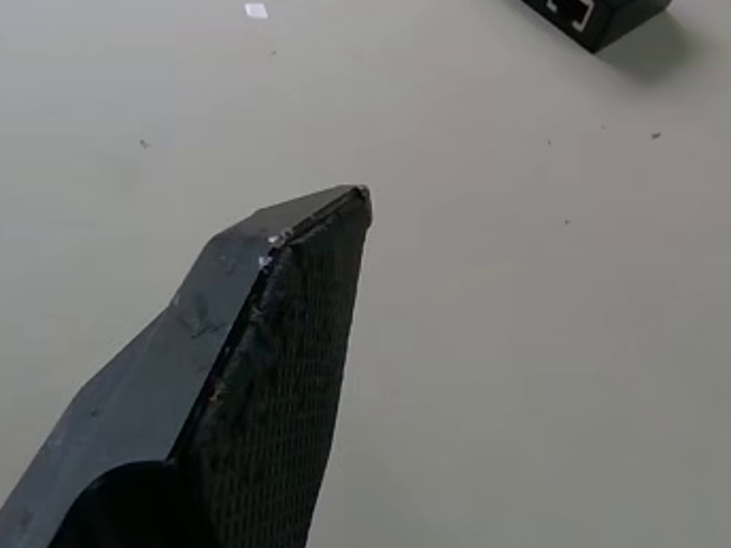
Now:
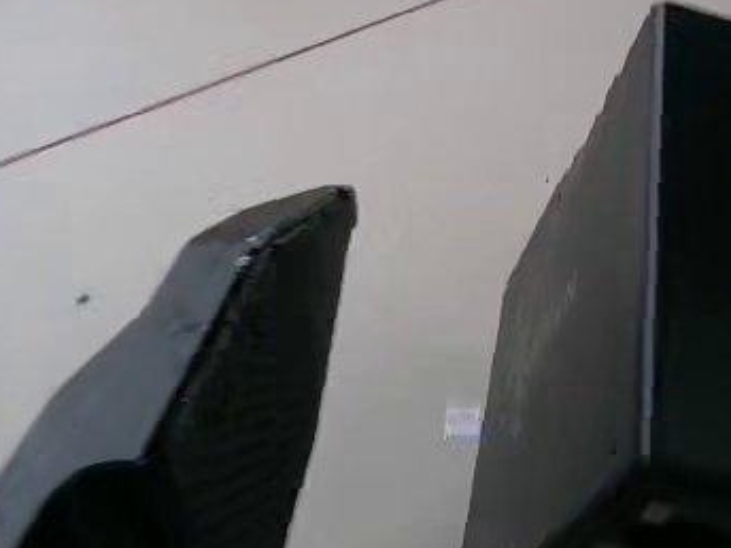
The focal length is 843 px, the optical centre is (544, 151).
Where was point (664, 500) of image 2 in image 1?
moved
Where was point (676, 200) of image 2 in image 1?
moved
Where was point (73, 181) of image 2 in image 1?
out of view
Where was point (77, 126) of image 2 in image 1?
out of view
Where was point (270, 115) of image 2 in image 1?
out of view
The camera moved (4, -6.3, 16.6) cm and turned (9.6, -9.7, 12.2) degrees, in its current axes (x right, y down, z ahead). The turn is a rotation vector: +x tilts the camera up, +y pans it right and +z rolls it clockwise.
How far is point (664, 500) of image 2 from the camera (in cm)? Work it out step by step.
Same point in image 1: it moved, so can't triangulate
Depth ~ 6.0 cm
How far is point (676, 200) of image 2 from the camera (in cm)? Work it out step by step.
Same point in image 1: it moved, so can't triangulate
Depth ~ 7.2 cm
